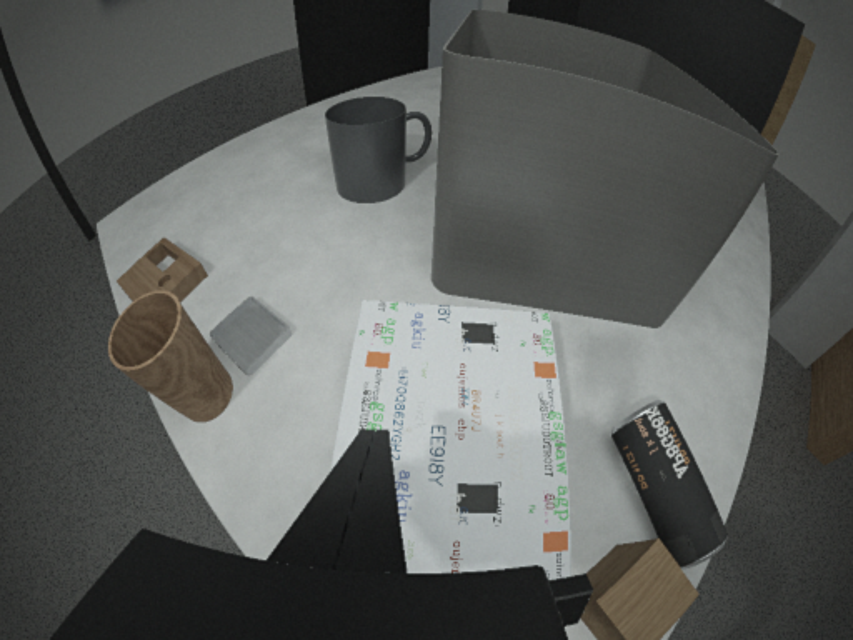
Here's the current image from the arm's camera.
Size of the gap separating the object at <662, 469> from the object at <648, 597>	0.016 metres
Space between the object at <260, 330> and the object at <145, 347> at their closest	0.010 metres
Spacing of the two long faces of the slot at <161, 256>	0.027 metres
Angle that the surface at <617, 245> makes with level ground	90°
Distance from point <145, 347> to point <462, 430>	0.255 metres
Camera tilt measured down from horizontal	54°
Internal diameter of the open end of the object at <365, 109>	0.096 metres
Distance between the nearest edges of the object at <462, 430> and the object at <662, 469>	0.060 metres
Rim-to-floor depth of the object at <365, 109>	0.106 metres
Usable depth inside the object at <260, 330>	0.009 metres
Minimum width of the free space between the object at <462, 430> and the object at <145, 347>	0.115 metres
